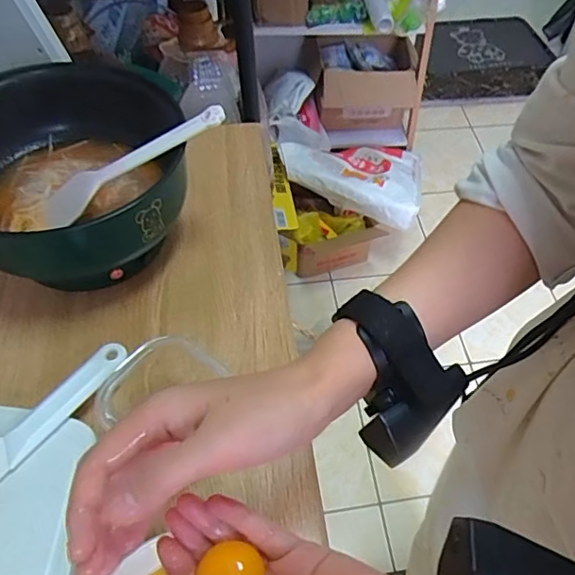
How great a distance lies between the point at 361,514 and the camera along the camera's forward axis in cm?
110.0

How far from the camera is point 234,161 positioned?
2.171 ft

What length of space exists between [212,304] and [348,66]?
4.169 feet

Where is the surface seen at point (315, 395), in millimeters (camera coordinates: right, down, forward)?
(15, 55, 273)

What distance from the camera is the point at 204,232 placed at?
0.594 metres

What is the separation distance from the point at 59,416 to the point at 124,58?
0.754 meters

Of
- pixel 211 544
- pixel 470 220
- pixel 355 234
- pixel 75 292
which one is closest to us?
pixel 211 544

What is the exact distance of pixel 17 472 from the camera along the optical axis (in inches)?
16.48

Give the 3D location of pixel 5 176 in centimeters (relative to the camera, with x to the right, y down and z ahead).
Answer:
(-27.1, -10.7, 56.2)

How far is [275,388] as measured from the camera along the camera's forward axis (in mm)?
273

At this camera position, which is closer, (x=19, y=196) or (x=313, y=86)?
(x=19, y=196)

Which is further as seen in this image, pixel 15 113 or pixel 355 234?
pixel 355 234

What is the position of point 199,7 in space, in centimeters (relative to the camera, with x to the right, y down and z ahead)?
(-11.6, -37.8, 77.4)

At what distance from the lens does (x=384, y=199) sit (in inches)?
51.70

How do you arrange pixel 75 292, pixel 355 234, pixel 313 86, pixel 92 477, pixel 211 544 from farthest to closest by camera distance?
pixel 313 86 > pixel 355 234 > pixel 75 292 > pixel 211 544 > pixel 92 477

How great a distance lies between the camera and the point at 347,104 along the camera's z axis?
5.071 feet

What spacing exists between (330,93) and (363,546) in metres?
1.124

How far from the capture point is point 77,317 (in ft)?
1.733

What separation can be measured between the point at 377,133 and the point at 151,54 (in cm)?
81.3

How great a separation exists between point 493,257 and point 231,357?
26.2cm

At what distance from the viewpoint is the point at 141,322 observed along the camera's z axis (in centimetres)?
52.5

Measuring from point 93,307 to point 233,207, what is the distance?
18.3 cm

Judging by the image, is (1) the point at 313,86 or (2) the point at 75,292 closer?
(2) the point at 75,292
